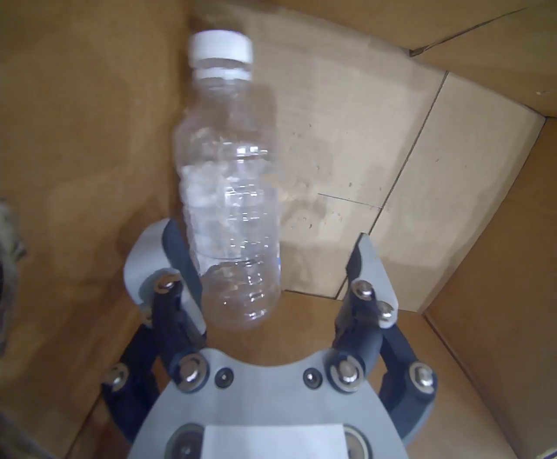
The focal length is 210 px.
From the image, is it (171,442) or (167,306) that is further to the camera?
(167,306)

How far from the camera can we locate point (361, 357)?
0.066 metres

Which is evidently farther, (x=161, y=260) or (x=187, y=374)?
(x=161, y=260)

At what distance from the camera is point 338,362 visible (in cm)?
6.1

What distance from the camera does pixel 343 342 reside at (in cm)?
7.1

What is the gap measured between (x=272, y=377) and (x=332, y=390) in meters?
0.017

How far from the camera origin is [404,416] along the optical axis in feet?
0.191

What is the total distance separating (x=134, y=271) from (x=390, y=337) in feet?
0.334

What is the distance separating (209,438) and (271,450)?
0.59 inches

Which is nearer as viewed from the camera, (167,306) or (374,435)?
(374,435)

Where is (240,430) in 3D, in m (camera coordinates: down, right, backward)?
(0.048, -0.007, -0.047)

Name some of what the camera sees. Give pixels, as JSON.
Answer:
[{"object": "water bottle", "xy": [231, 194]}]

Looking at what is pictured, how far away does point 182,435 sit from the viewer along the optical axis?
0.162 ft

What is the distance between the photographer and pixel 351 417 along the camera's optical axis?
52 millimetres

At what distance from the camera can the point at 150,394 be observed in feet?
0.219

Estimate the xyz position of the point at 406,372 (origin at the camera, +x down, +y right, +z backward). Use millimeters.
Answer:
(47, 45, -66)

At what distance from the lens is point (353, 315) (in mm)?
79

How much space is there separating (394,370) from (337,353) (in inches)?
0.99
